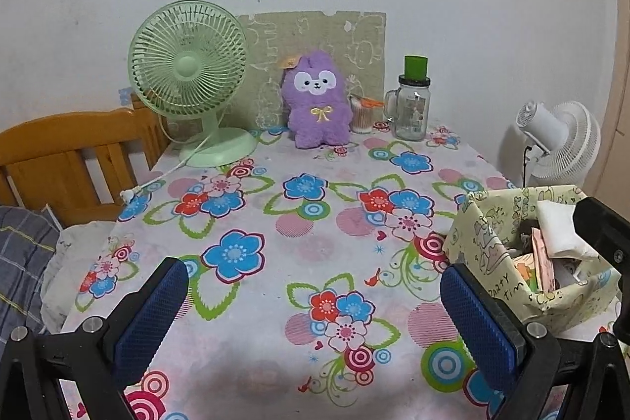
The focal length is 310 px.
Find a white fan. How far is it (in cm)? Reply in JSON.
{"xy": [565, 132], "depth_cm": 64.1}
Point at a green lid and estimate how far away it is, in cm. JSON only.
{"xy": [414, 63], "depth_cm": 58.7}
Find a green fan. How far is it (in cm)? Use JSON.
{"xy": [186, 56], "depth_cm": 43.2}
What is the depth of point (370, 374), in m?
0.228
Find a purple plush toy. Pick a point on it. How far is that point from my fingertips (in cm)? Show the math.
Where the fingertips would meet: pixel (312, 253), depth: about 13.1 cm
Purple plush toy: pixel (313, 87), depth: about 62.2 cm
Forward = object depth - fingertip depth = 62.2 - 13.1 = 49.1 cm
Right of the fingertips: about 0.1 cm
Down from the fingertips: about -21.5 cm
Distance = sqrt(forward^2 + right^2 + down^2) = sqrt(49.1^2 + 0.1^2 + (-21.5)^2) = 53.6 cm
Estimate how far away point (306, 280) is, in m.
0.334
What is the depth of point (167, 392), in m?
0.203
